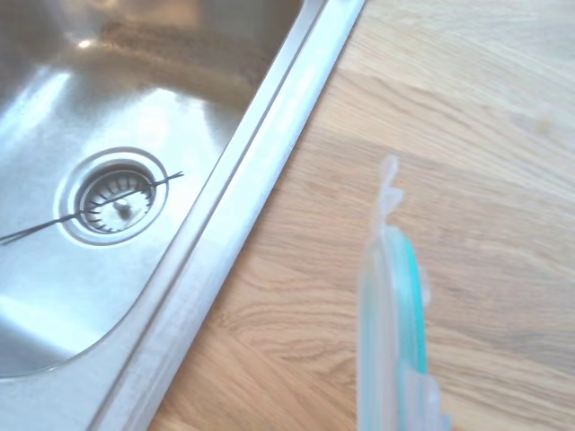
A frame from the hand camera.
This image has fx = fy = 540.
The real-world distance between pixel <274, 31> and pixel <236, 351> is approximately 264 millimeters.
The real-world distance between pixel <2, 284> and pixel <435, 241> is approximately 333 millimeters.
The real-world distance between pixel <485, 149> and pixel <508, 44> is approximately 87 millimeters.
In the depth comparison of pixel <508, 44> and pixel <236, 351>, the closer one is pixel <236, 351>.
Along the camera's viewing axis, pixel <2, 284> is 427 millimeters out.
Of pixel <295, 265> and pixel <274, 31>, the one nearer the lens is pixel <295, 265>.
